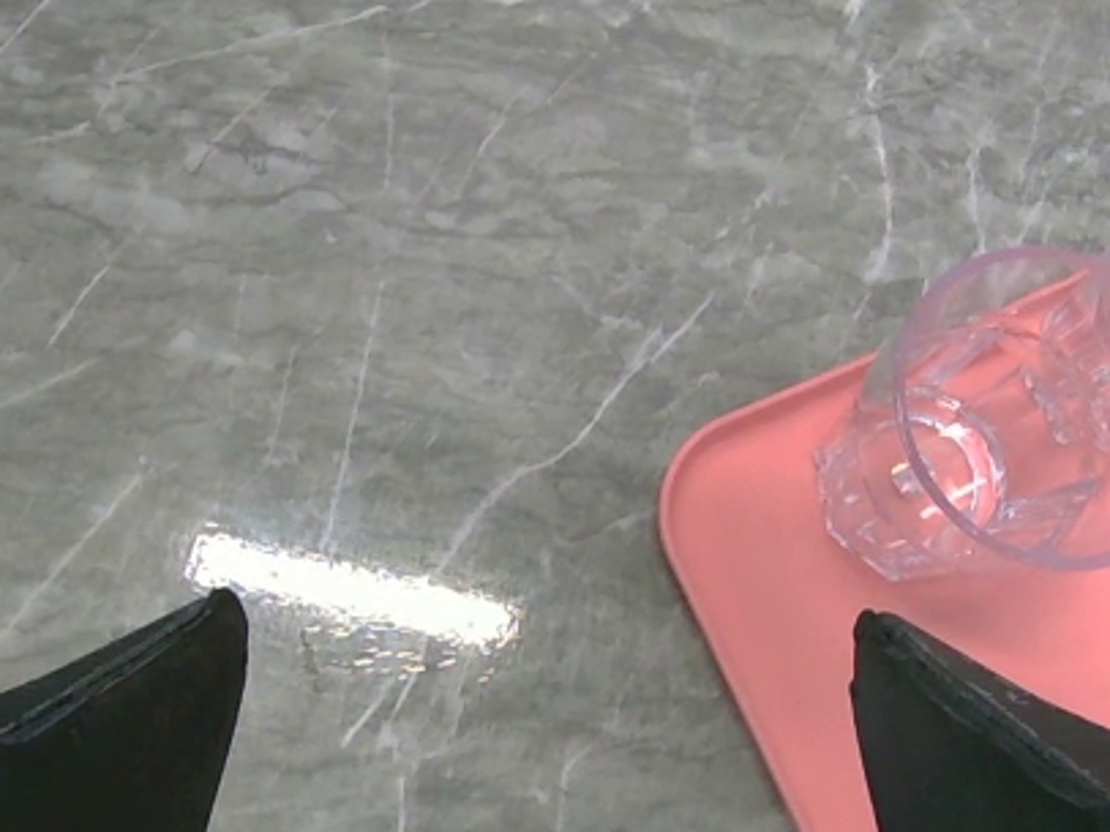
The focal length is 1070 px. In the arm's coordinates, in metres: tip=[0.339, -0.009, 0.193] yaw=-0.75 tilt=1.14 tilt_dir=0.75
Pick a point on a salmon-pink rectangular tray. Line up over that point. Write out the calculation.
Salmon-pink rectangular tray: at (775, 593)
Where the gripper would land: (487, 710)
Offset right in the image ≈ 0.090 m
Offset up in the image ≈ 0.037 m
Image right, in the arm's axes = (cos(yaw), sin(yaw)) = (cos(-0.75), sin(-0.75)) = (0.732, -0.682)
Image up, in the arm's axes = (-sin(yaw), cos(yaw)) = (0.682, 0.732)
Move = offset right × image right + offset up × image up = 0.090 × (0.732, -0.682) + 0.037 × (0.682, 0.732) = (0.091, -0.034) m
Target = tip + move = (0.339, -0.009) + (0.091, -0.034) = (0.430, -0.043) m
Distance to move = √(0.091² + (-0.034)²) = 0.097 m
Lined up already (within 0.02 m)? 0.097 ≥ 0.02, so no
